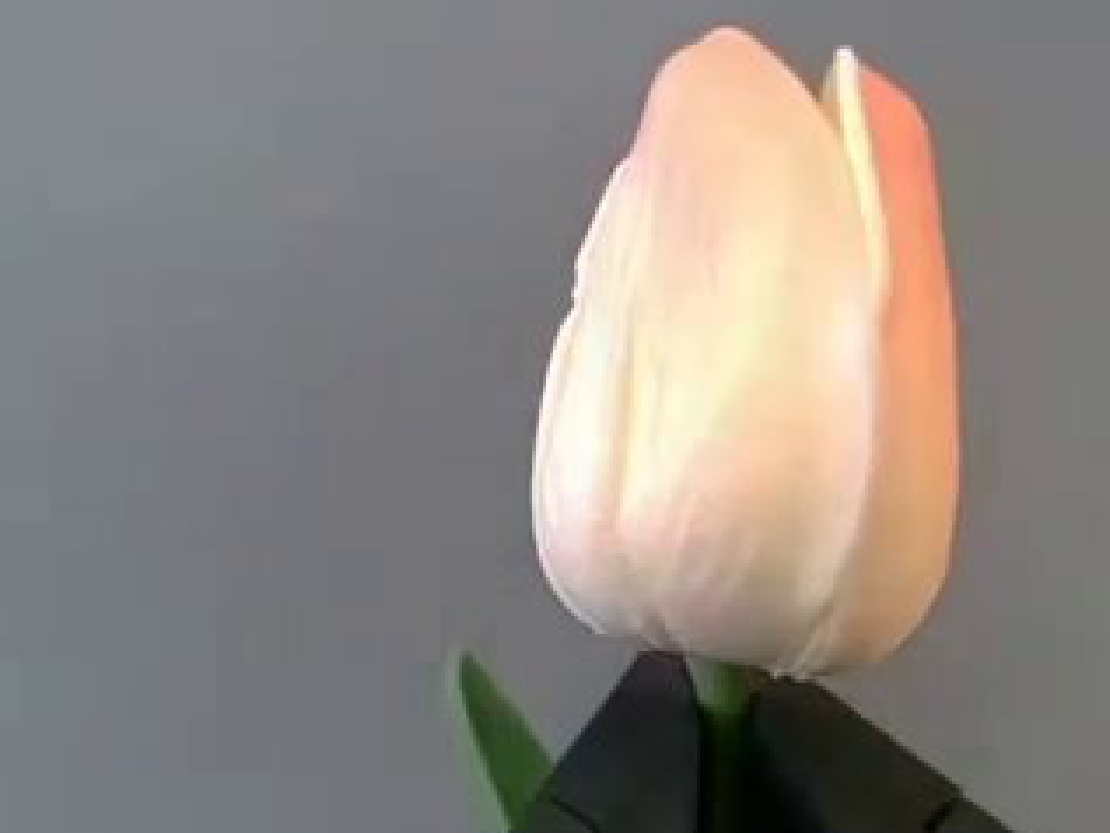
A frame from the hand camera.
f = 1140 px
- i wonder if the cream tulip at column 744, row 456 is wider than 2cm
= Yep.
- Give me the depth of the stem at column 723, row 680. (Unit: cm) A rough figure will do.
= 10
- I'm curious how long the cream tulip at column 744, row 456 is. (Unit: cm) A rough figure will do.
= 4
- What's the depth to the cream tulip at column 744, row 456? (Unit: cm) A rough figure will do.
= 8
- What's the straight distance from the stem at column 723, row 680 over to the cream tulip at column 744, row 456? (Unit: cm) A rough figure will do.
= 2
